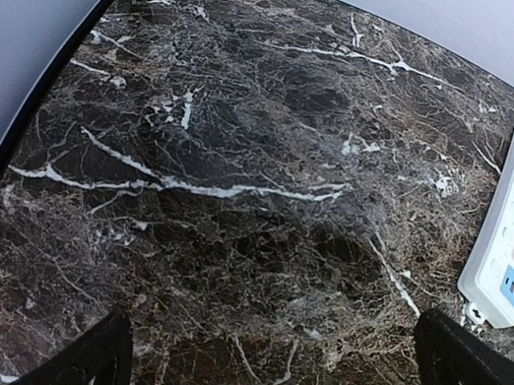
lateral correction for the white power strip at pixel (496, 278): right
fingertip plane to the white power strip at pixel (496, 278) (cm): 12.4
